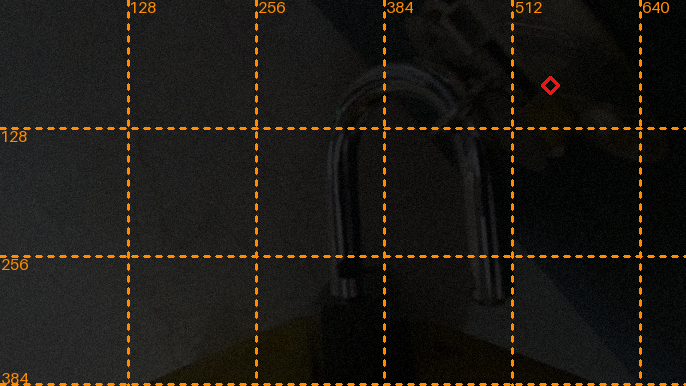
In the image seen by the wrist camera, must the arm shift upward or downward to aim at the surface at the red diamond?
up

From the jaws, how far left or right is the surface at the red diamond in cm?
right by 1.8

